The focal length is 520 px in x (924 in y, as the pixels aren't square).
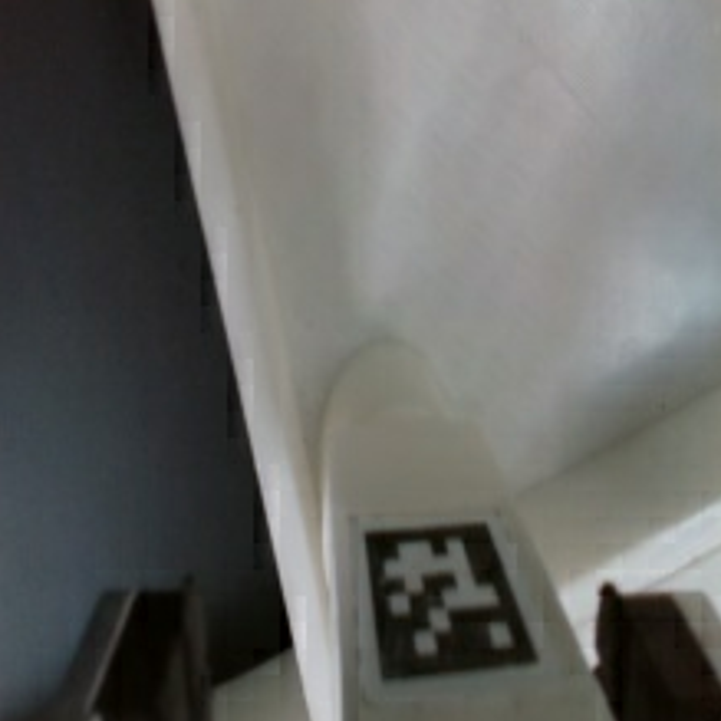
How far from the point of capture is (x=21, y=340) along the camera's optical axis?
12.4 cm

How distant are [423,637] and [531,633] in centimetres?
1.5

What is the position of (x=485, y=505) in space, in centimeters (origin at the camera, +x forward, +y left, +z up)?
(9.0, -2.2, -1.4)

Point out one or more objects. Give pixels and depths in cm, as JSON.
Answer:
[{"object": "tabletop", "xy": [485, 189], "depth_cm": 12.7}, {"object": "tagged leg", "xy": [436, 584], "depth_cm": 7.6}]

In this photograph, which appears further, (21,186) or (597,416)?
(597,416)

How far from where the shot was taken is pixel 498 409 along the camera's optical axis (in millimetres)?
137

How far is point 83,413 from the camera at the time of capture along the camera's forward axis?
12.9 cm

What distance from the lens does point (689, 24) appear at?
0.406ft

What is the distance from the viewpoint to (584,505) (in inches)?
5.16

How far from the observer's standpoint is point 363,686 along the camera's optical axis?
6.4cm

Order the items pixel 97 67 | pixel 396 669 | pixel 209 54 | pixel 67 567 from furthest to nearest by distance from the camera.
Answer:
pixel 67 567, pixel 97 67, pixel 209 54, pixel 396 669

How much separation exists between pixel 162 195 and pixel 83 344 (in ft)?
0.094

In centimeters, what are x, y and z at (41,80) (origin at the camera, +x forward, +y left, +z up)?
(11.4, 7.0, 3.4)

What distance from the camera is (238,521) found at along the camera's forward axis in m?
0.138

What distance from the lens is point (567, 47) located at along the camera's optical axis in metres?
0.122

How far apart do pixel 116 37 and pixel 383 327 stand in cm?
7.1

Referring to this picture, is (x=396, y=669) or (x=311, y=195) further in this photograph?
(x=311, y=195)

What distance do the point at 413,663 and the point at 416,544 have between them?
0.017 m
